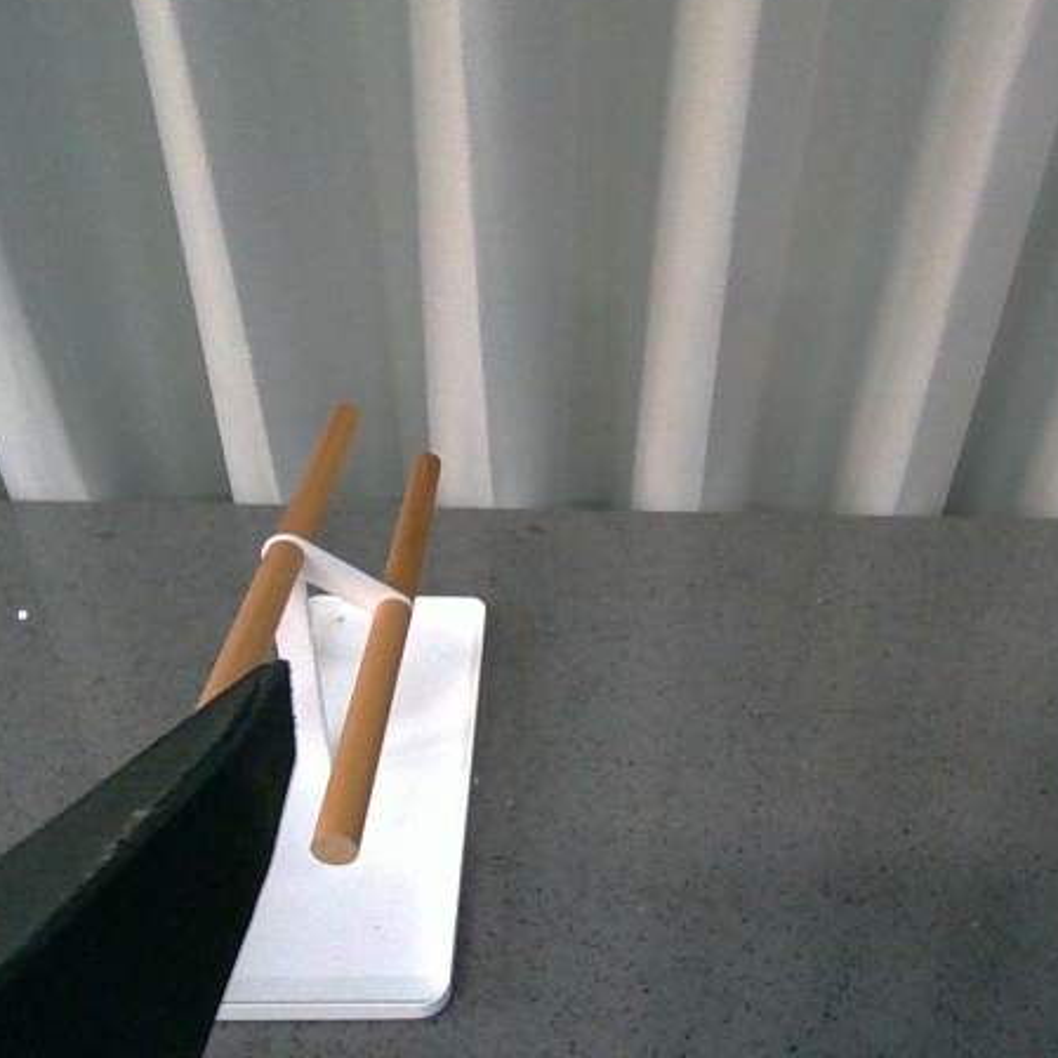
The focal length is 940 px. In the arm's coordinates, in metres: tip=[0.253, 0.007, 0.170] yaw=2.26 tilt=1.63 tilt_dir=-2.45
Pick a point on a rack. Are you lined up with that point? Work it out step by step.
Rack: pixel (392, 873)
Going straight down, the gripper lands: below the image
Error right in the image ≈ -0.087 m
Error up in the image ≈ 0.214 m
Image right, in the arm's axes = (cos(yaw), sin(yaw)) = (cos(2.26), sin(2.26)) = (-0.636, 0.772)
Image up, in the arm's axes = (-sin(yaw), cos(yaw)) = (-0.772, -0.636)
Move = error right × image right + error up × image up = -0.087 × (-0.636, 0.772) + 0.214 × (-0.772, -0.636) = (-0.110, -0.203) m
New position = tip + move = (0.253, 0.007) + (-0.110, -0.203) = (0.143, -0.196) m
Length of the move = √((-0.110)² + (-0.203)²) = 0.231 m
Lined up (within 0.02 m)? 0.231 ≥ 0.02, so no
